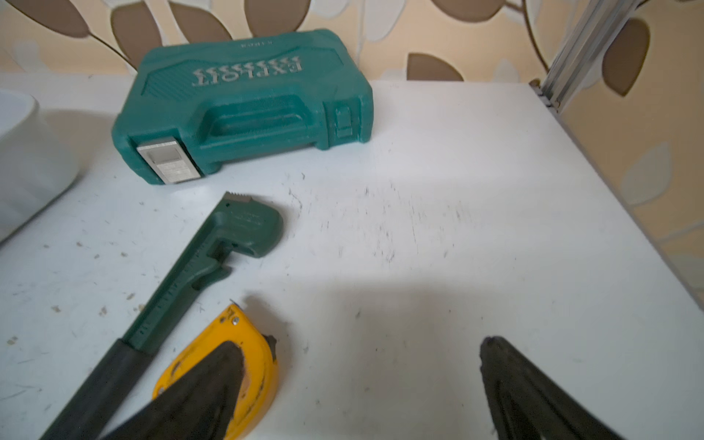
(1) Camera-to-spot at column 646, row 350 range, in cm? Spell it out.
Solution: Seventeen centimetres.
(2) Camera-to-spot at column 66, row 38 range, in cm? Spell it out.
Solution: Thirty-six centimetres.
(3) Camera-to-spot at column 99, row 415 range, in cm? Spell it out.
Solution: Fourteen centimetres.
